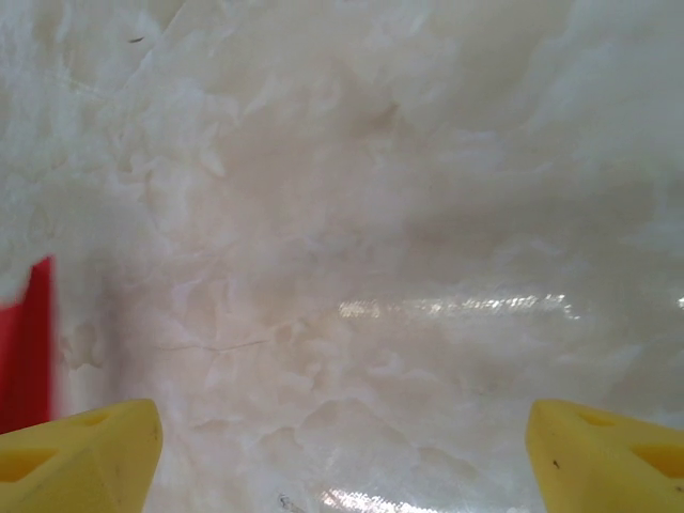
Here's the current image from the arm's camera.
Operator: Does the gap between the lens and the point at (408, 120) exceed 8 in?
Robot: nope
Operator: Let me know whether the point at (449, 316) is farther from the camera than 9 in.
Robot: nope
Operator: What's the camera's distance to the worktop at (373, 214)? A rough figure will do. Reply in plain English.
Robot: In this image, the depth of the worktop at (373, 214) is roughly 6 in.
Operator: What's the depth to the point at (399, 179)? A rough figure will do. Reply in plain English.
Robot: In this image, the depth of the point at (399, 179) is roughly 6 in.
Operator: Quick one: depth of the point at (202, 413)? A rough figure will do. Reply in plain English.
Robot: Measured from the camera, the point at (202, 413) is 8 in away.
